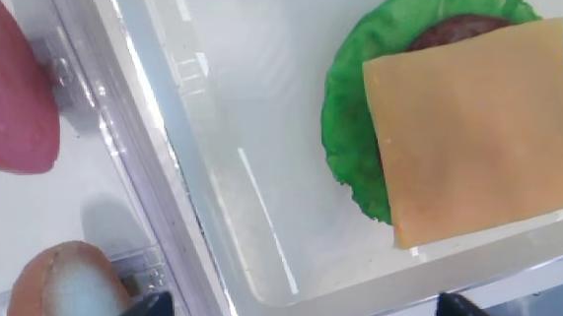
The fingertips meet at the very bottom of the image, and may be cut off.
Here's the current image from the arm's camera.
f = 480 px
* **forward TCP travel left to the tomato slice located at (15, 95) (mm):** 79
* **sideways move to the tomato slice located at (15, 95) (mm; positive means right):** -105
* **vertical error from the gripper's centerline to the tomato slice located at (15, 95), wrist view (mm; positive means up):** +41
